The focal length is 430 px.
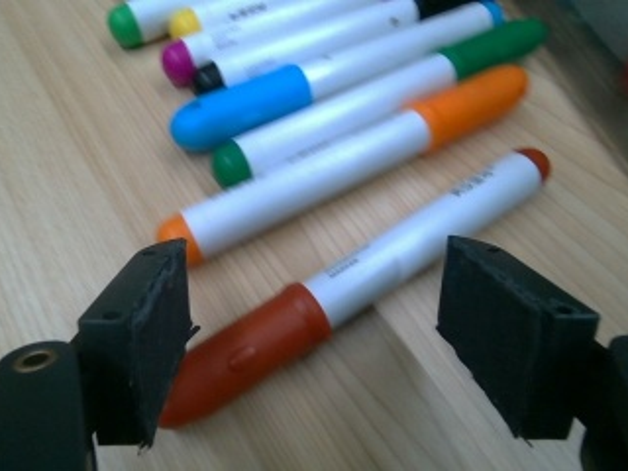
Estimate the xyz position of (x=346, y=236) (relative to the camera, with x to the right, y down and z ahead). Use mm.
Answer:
(10, 0, 133)

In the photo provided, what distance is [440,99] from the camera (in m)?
0.142

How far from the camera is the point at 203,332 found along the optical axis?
4.54 inches

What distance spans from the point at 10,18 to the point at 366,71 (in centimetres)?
14.8

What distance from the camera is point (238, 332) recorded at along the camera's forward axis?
0.106 metres

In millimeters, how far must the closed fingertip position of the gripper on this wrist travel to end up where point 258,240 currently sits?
24

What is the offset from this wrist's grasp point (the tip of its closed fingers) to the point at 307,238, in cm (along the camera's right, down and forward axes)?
(-0.2, -0.6, 1.9)

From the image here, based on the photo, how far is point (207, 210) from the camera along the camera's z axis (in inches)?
4.58

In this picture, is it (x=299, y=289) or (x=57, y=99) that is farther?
(x=57, y=99)

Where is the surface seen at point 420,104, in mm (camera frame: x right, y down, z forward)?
(34, -42, 140)

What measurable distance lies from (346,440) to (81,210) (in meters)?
0.103

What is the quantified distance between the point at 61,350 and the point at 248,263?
6.8cm

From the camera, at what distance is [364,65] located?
0.149 metres

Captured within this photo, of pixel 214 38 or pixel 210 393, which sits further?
pixel 214 38

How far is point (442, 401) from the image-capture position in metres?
0.113

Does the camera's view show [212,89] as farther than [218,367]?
Yes

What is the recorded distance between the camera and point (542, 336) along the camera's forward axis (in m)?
0.068

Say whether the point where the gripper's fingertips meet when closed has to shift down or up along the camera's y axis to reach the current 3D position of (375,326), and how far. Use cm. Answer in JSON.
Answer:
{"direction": "down", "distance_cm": 1.9}

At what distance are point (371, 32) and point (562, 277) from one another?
0.345ft

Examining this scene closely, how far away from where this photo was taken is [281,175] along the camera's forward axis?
12.5 cm

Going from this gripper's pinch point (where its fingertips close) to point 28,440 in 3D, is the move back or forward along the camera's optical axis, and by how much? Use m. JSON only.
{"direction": "back", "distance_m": 0.066}

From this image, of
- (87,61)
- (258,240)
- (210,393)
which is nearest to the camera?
(210,393)

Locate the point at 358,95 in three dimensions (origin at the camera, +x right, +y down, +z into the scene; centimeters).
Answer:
(1.4, -4.6, 14.2)

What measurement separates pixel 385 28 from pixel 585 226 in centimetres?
9.7

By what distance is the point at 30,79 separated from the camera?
15.2cm

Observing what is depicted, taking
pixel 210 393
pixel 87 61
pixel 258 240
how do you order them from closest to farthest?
pixel 210 393, pixel 258 240, pixel 87 61

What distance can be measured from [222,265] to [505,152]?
0.345ft
